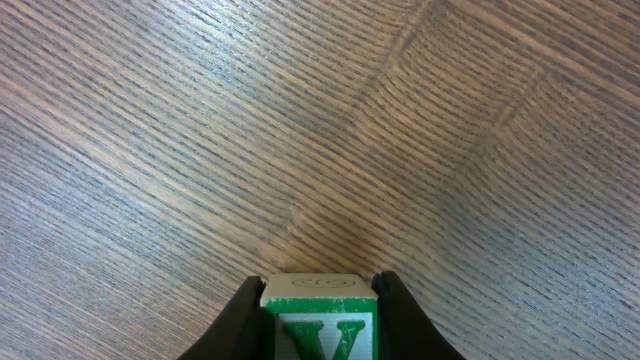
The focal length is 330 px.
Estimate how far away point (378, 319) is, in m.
0.078
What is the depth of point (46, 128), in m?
0.105
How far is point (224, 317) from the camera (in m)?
0.069
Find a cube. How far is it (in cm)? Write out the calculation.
Location: (321, 305)
Edge pixels: (271, 316), (376, 316)
Size in the image = 376 - 271 = 105 px
Physical size: about 2.5 cm
Depth = focal length * physical size / size in the image = 330 * 2.5 / 105 = 7.9 cm
